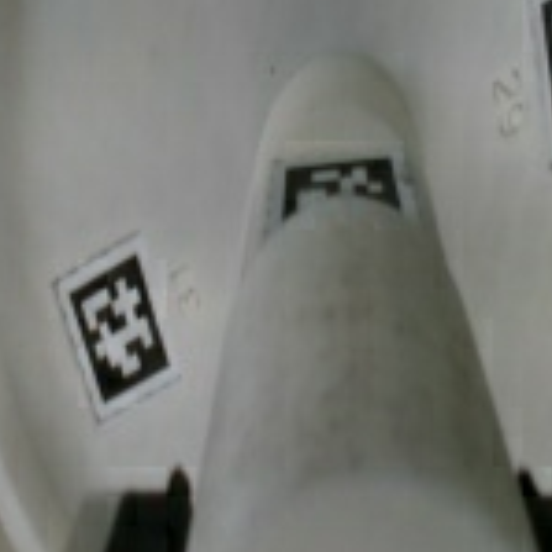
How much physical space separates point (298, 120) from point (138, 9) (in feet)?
0.140

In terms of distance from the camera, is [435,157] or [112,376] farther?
[112,376]

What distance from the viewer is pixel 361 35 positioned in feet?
0.448

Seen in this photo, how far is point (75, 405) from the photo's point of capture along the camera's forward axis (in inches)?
6.68

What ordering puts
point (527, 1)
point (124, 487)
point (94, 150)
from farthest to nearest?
point (124, 487)
point (94, 150)
point (527, 1)

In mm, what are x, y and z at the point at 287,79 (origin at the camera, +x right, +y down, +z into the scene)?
(3, -27, 141)

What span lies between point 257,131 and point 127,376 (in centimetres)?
5.5

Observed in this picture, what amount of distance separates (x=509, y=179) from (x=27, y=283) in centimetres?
12.6

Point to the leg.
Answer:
[346,335]

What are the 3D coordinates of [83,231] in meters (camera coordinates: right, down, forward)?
(-0.050, -0.007, 0.157)

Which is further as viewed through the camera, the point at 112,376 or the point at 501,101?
the point at 112,376

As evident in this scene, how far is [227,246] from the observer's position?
0.153 metres

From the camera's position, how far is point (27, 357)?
0.546ft

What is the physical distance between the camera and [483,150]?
0.456 ft

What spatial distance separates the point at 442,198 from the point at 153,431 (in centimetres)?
8.8

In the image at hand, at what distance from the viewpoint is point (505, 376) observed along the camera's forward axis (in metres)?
0.153

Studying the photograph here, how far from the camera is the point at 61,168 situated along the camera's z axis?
0.154 meters

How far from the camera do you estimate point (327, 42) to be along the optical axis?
0.138 m
